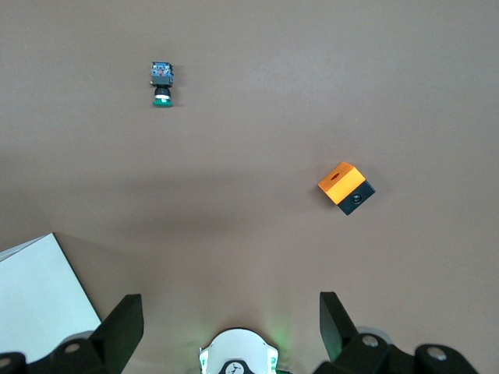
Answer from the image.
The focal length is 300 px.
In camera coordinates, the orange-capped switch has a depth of 56.2 centimeters.
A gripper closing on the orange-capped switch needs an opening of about 7.0 centimeters.
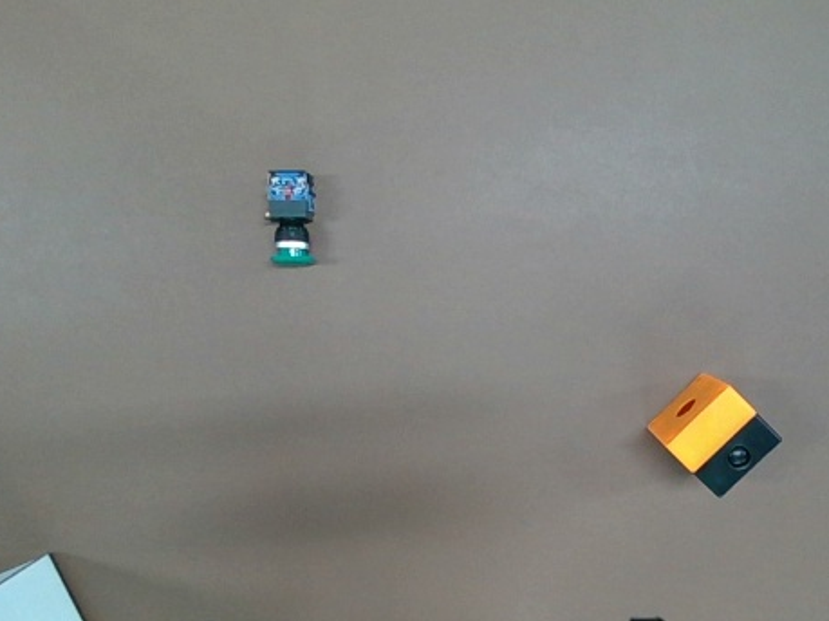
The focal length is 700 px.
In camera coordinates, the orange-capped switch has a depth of 56.7 centimeters.
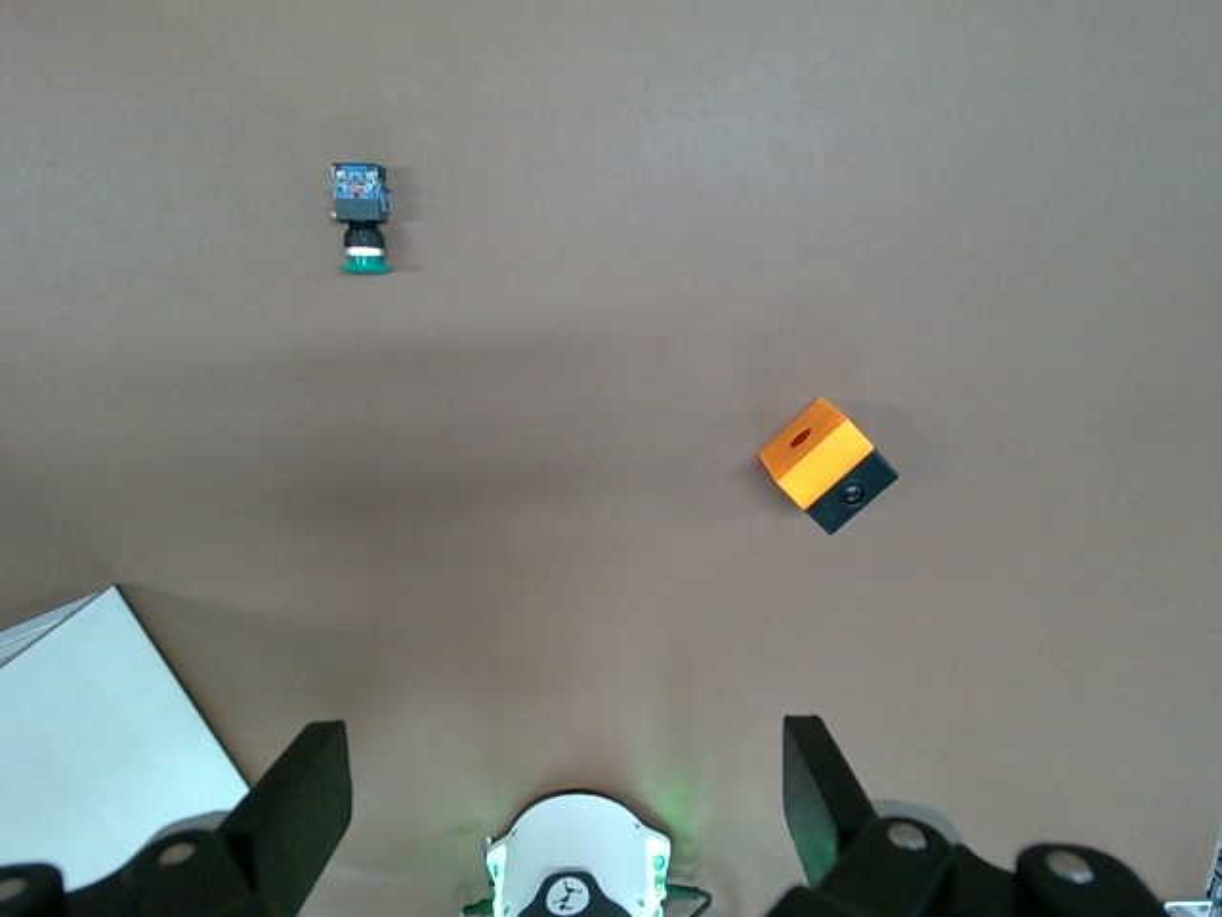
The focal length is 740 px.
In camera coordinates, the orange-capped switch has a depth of 56.0 centimeters.
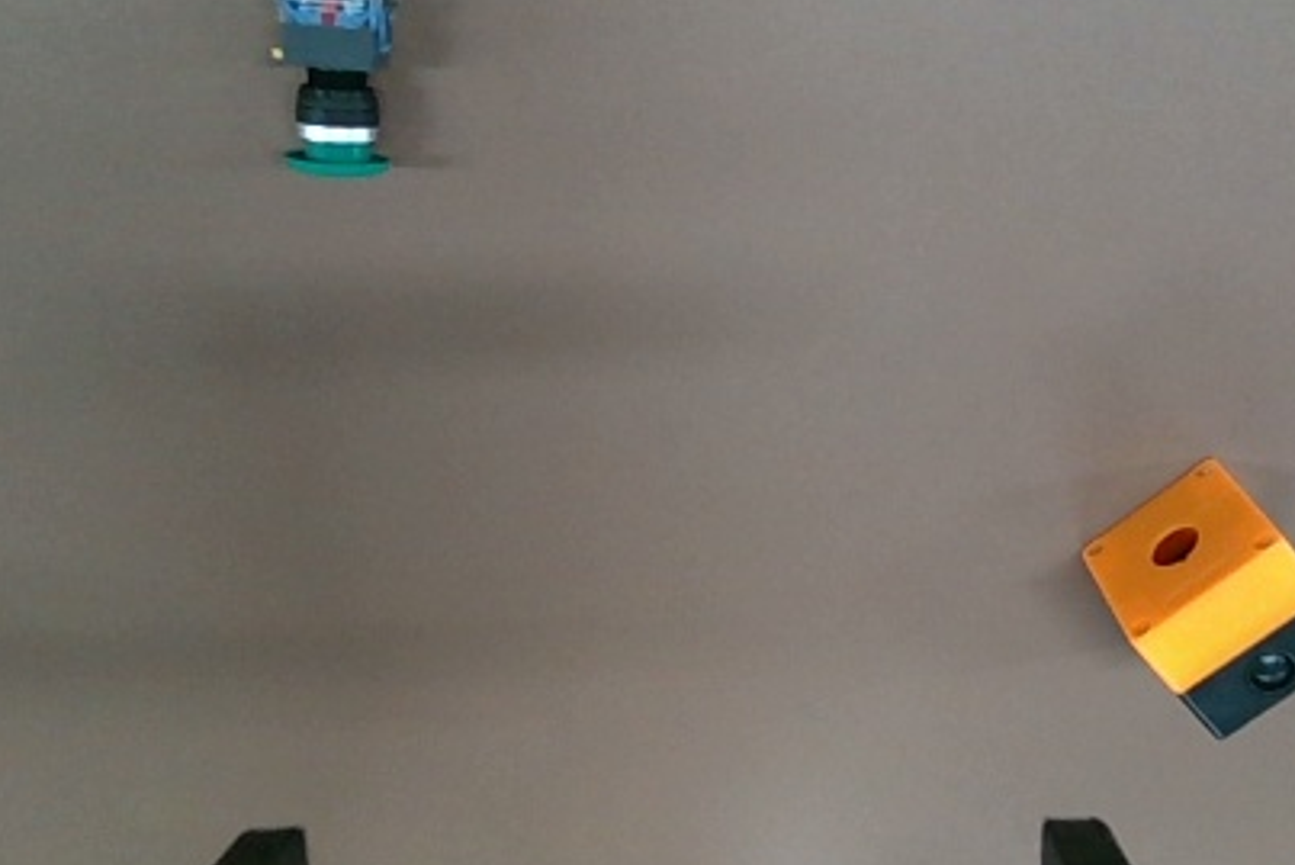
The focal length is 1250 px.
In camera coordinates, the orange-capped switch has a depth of 48.2 centimeters.
